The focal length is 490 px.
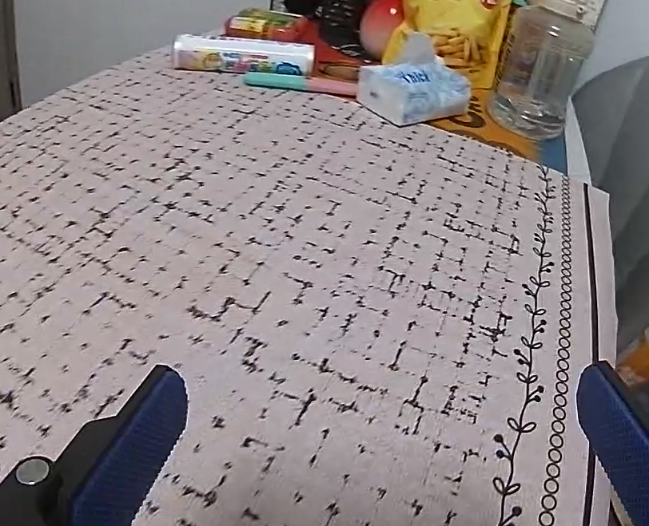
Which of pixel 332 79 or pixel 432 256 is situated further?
pixel 332 79

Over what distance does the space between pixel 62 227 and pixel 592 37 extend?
679mm

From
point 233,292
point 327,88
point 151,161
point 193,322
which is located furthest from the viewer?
point 327,88

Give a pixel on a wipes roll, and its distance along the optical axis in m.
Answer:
(244, 54), 0.633 m

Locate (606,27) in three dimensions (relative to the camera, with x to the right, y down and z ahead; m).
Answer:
(0.580, -0.491, 0.817)

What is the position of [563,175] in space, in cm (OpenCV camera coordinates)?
(30.4, -11.1, 56.9)

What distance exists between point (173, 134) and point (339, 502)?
41.6 centimetres

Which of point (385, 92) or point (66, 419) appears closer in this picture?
point (66, 419)

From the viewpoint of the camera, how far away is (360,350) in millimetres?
326

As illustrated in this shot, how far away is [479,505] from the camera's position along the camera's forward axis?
246mm

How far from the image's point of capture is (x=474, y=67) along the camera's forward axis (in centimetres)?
73.3

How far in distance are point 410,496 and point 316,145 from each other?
385mm

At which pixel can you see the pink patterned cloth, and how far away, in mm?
(220, 239), 390 mm

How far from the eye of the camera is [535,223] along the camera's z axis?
1.560 feet

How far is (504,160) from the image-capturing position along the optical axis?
0.57 meters

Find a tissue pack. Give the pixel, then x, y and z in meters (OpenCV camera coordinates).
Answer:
(412,92), at (0.105, -0.208, 0.565)

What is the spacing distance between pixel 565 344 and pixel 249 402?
0.796ft

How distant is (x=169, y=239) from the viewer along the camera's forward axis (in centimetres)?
38.3

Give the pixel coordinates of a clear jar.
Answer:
(540,72)

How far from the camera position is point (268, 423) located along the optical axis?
0.904 feet

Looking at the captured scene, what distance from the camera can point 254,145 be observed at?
51.1 centimetres
